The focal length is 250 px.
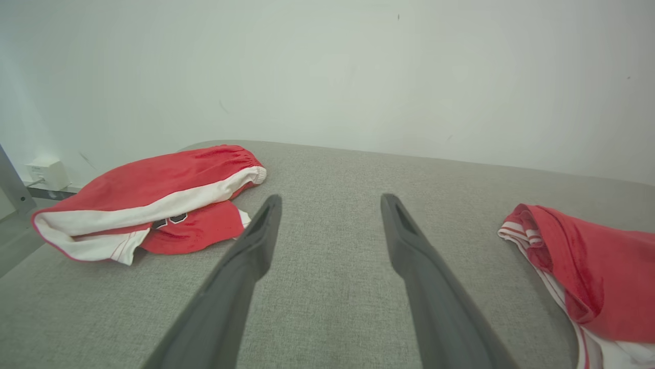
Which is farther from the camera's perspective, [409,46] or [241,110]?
[241,110]

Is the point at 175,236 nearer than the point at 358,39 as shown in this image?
Yes

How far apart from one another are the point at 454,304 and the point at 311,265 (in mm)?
176

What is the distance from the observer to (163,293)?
0.661 ft

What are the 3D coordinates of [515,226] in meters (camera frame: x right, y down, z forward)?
(0.210, 0.036, 0.270)

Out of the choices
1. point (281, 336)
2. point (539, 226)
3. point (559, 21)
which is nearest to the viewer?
point (281, 336)

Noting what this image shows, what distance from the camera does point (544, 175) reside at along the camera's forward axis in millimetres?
448

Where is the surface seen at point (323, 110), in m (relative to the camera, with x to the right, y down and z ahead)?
(-0.008, -0.206, 0.605)

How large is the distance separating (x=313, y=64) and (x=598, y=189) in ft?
1.976

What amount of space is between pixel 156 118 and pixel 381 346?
738mm

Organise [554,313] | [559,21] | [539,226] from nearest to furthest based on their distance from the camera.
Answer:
[554,313] → [539,226] → [559,21]

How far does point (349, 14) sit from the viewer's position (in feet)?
1.666

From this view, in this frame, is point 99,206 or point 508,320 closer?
point 508,320

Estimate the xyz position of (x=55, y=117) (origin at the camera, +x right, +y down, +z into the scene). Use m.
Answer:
(-0.761, -0.215, 0.652)

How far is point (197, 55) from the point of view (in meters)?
0.561

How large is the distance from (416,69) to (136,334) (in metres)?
0.636

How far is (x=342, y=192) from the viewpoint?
0.326 metres

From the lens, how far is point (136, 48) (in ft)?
1.836

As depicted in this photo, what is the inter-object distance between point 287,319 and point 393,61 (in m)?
0.557

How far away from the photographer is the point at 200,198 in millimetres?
263

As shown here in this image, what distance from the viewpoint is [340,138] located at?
63.6 cm

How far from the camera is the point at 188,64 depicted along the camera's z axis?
57.1cm

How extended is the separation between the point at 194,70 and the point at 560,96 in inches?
34.00
